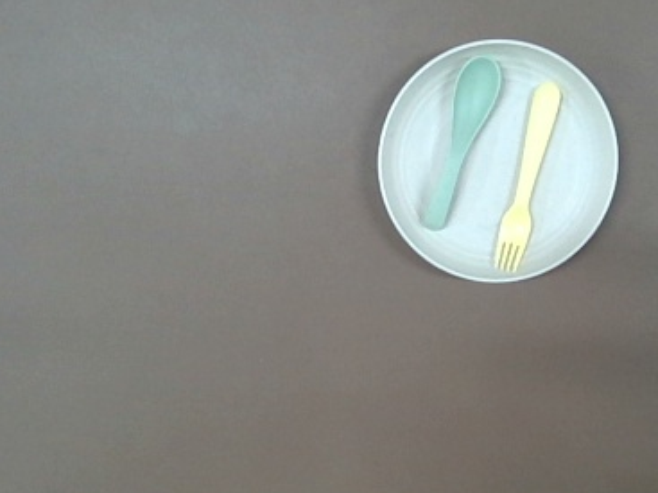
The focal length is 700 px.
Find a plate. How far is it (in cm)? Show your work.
Position in the image: (583, 167)
Edge pixels: (497, 40), (497, 282)
Span in the image = 282 − 40 = 242 px
Physical span ≈ 20.2 cm
Depth = focal length × physical span ÷ span in the image = 700 × 20.2 ÷ 242 = 58.4 cm
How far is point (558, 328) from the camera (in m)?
0.631
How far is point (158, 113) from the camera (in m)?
0.595
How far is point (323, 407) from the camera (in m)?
0.645
